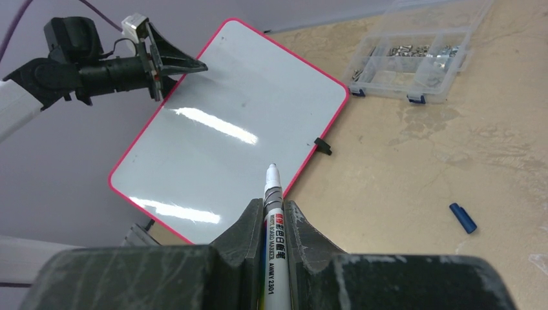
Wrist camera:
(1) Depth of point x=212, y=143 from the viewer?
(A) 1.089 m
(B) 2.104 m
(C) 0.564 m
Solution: (C)
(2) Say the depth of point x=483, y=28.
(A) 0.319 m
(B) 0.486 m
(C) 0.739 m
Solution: (B)
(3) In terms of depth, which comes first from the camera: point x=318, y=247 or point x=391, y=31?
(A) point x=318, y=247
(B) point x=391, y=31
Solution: (A)
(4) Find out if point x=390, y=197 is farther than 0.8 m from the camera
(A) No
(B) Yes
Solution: (A)
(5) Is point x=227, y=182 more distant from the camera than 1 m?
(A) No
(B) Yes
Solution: (A)
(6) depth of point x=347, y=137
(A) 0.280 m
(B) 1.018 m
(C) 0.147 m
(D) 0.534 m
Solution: (D)
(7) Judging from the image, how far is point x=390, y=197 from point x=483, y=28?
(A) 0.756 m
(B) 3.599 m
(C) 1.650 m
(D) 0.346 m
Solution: (D)
